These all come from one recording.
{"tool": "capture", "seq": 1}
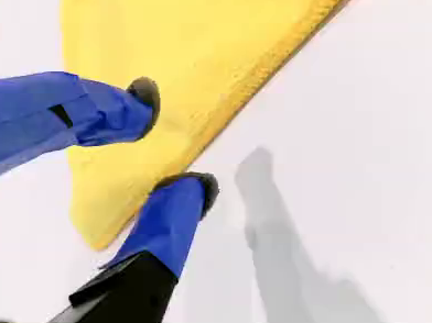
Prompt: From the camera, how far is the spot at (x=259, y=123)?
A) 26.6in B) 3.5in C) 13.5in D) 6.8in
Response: D

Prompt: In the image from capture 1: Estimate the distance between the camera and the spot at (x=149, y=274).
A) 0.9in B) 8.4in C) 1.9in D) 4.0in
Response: D

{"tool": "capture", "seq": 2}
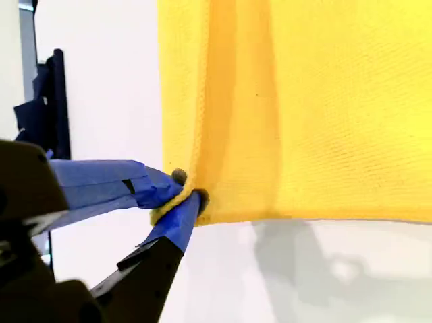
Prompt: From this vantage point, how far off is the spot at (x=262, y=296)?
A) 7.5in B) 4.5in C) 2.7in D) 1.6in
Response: A

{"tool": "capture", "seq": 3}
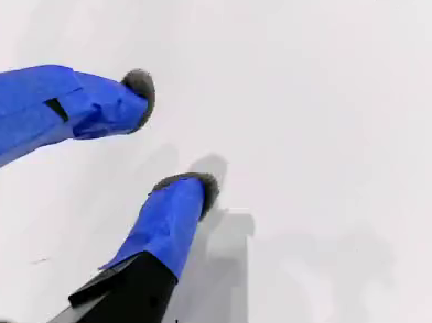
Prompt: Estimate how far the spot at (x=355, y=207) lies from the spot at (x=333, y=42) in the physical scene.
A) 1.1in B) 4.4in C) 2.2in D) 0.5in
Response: C

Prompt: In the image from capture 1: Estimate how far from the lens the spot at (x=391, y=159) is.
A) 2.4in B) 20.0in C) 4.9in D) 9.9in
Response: C

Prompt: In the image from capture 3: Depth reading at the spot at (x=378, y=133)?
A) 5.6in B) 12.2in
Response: A

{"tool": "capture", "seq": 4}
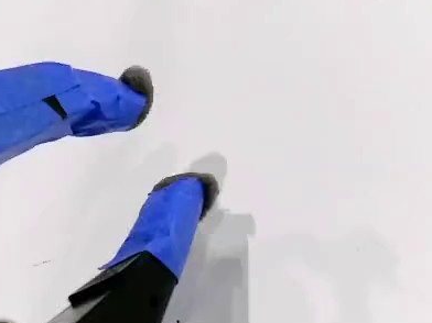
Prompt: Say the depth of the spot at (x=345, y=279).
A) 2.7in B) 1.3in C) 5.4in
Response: C

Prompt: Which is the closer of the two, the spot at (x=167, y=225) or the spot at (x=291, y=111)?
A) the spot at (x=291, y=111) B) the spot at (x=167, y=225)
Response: B

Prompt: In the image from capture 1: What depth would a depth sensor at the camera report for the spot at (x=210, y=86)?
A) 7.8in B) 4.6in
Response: A

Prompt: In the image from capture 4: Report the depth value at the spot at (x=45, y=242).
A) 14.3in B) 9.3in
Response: B

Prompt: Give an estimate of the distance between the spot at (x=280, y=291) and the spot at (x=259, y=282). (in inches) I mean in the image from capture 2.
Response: 0.6in.

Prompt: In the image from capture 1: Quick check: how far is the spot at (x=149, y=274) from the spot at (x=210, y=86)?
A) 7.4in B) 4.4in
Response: B

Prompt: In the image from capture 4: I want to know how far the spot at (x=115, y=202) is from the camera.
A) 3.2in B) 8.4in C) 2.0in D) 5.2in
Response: B

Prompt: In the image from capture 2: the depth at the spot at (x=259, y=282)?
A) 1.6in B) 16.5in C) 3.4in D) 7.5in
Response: D

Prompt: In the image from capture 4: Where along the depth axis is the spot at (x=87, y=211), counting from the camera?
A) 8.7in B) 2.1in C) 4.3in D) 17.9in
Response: A

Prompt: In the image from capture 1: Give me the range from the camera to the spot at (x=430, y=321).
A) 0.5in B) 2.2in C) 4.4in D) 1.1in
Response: C

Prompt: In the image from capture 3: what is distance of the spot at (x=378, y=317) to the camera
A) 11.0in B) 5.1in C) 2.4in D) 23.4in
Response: B

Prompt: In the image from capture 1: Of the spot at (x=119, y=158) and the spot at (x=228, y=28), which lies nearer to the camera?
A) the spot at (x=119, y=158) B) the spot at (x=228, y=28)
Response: B

